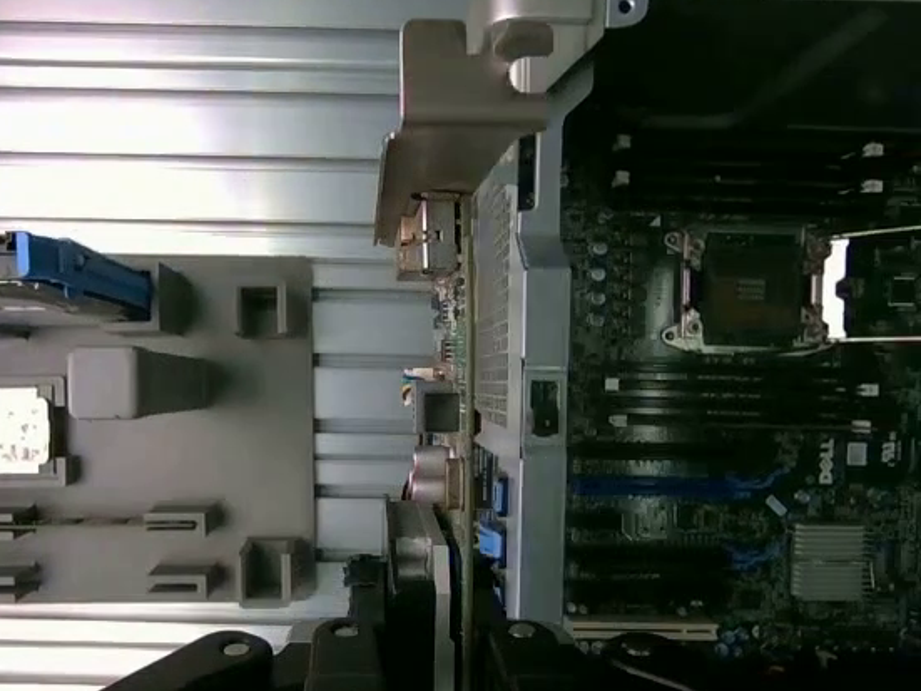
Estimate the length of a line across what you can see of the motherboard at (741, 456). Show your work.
Actual size ≈ 30.4 cm
Edges: (741, 136), (741, 656)
Size in the image = 656 - 136 = 520 px
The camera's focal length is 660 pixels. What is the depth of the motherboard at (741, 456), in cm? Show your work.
Depth = focal length × actual size / size in the image = 660 × 30.4 / 520 = 38.6 cm
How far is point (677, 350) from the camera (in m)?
0.383
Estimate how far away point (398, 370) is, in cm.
40.3
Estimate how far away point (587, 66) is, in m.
0.246
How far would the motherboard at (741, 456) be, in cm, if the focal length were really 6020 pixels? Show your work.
Depth = focal length × actual size / size in the image = 6020 × 30.4 / 520 = 351.9 cm
